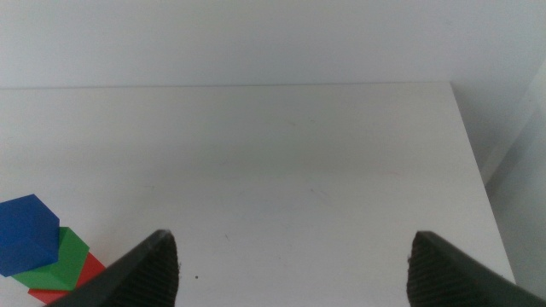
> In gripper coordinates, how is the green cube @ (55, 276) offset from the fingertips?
My fingers reach the green cube @ (55, 276) once I move 8.7 inches left, 6.9 inches down and 8.4 inches forward.
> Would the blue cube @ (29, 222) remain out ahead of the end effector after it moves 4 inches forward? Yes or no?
yes
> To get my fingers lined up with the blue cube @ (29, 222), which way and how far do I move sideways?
For the fingers to line up with the blue cube @ (29, 222), the hand should shift 9.3 inches left.
